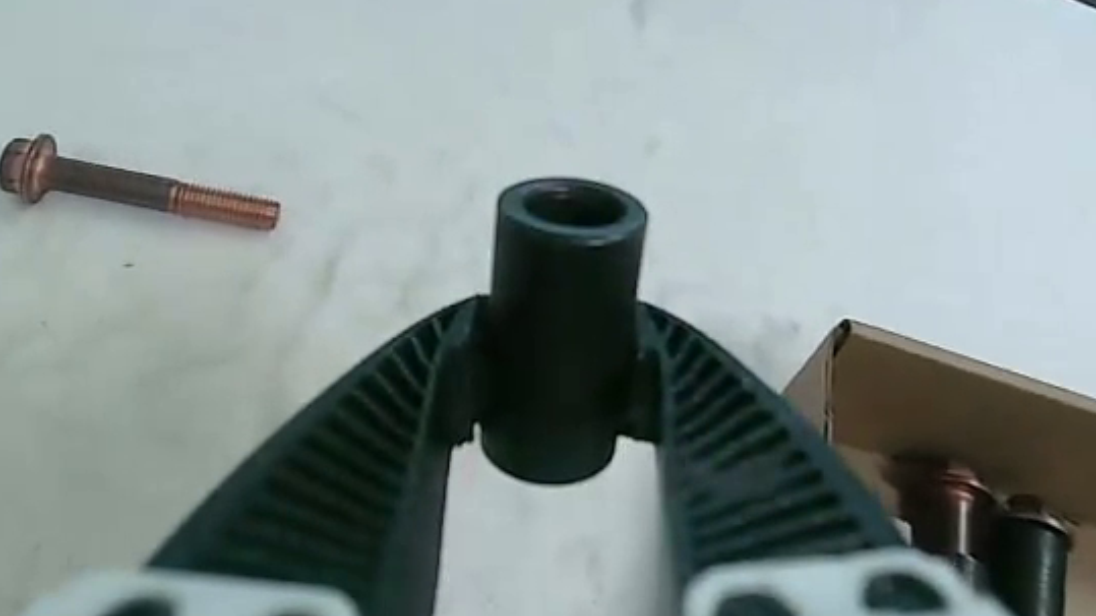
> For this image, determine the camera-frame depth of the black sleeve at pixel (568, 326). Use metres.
0.120
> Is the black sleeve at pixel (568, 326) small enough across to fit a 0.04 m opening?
yes
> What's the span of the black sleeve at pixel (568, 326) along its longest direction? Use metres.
0.043
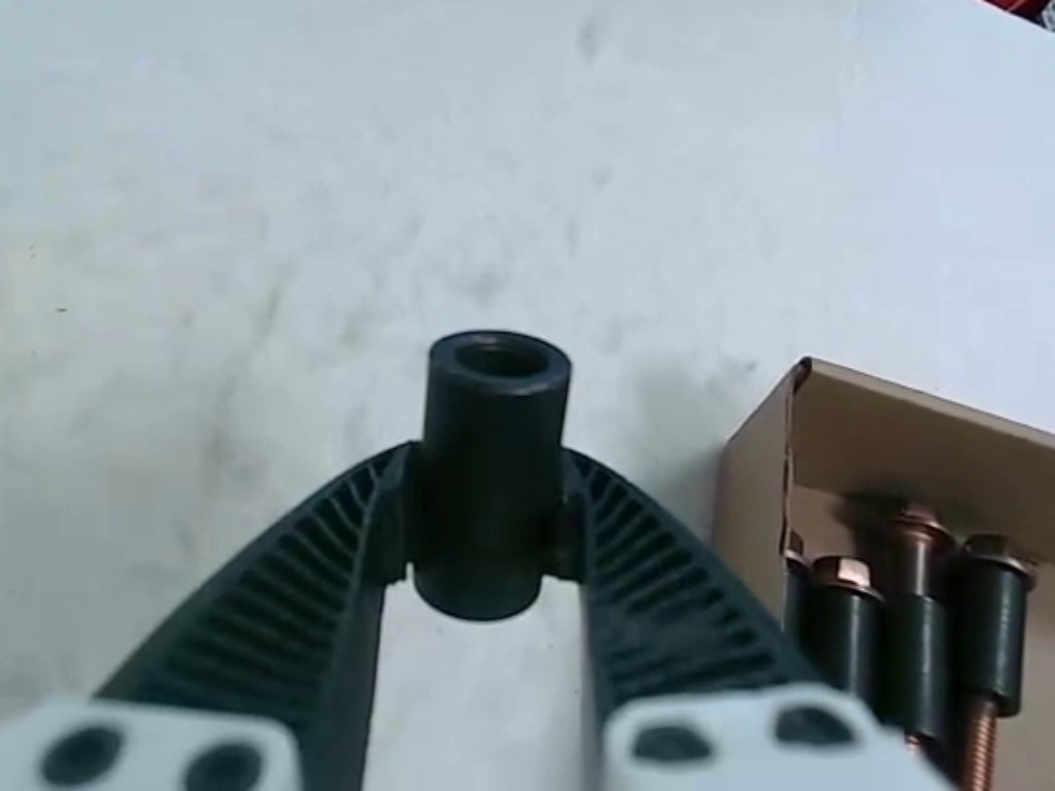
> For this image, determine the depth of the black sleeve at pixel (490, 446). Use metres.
0.120
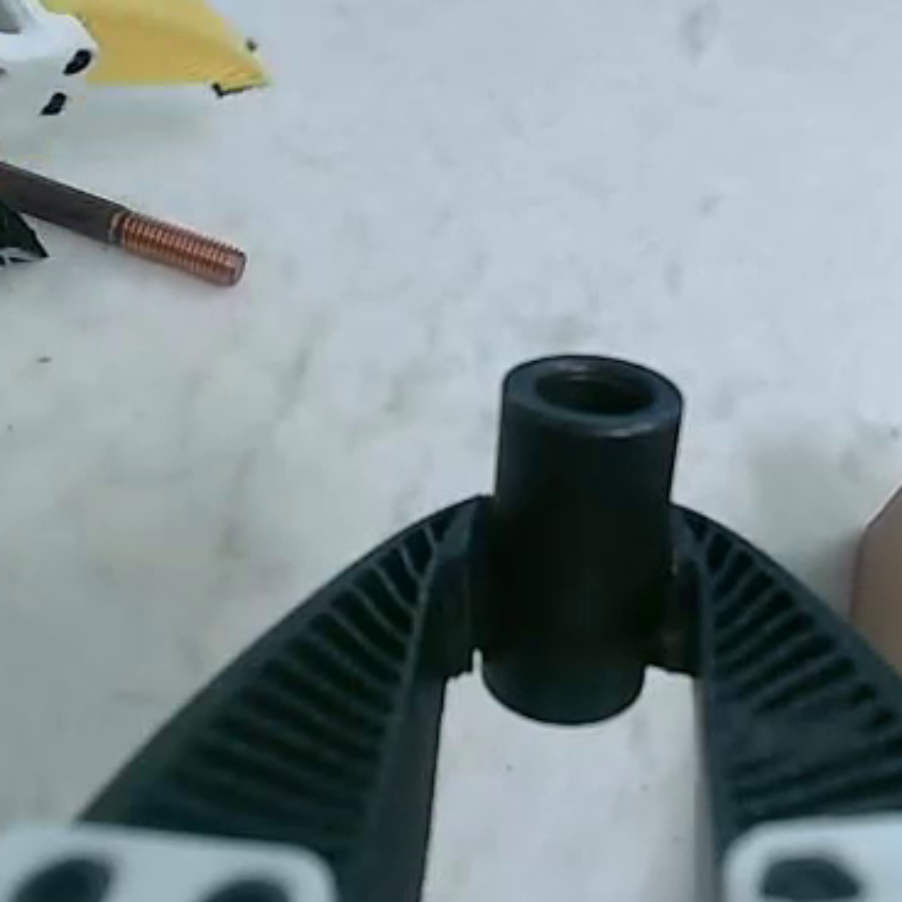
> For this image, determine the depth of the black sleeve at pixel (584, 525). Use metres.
0.122
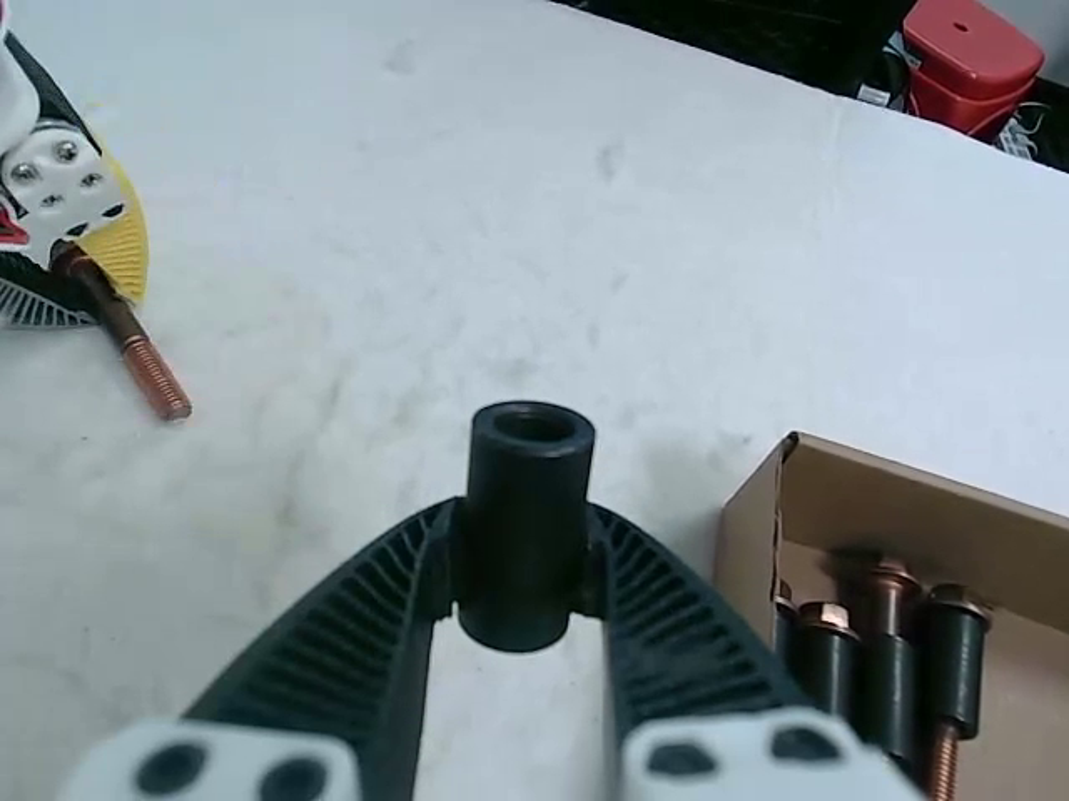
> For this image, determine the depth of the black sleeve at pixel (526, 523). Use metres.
0.121
